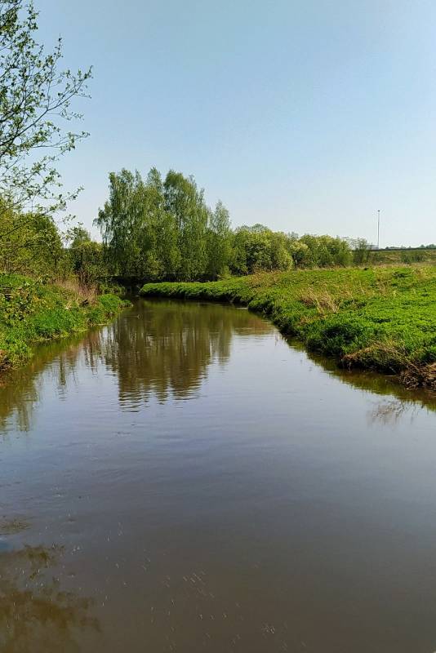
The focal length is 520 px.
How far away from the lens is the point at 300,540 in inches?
228

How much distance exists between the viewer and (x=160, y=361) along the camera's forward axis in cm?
1758

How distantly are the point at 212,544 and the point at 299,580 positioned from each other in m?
1.07

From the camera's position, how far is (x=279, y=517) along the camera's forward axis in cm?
636

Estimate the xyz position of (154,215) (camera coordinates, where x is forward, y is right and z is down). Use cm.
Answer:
(6619, -811, -1418)

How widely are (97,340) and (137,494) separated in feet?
54.6

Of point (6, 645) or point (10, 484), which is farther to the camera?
point (10, 484)

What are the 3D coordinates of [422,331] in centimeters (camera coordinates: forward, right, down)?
(1449, 574, 15)

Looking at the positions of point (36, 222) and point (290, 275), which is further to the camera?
point (290, 275)

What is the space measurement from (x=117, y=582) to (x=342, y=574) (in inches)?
88.3

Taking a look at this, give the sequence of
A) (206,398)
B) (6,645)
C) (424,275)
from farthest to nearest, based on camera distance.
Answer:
1. (424,275)
2. (206,398)
3. (6,645)

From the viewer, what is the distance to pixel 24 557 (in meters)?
5.50

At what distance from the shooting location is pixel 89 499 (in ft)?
22.5

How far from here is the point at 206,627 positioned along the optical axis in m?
4.42

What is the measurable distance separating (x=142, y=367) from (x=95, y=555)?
1102cm

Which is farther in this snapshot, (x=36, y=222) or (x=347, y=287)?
(x=347, y=287)

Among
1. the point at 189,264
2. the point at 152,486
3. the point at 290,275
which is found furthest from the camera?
the point at 189,264

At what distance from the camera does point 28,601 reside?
15.8ft

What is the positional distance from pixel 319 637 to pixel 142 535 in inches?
93.4

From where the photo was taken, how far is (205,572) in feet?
17.0

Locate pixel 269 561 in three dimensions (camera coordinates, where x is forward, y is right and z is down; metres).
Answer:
(5.41, 0.54, 2.46)

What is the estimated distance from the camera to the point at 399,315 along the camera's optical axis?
17.2 meters

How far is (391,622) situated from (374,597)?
349mm
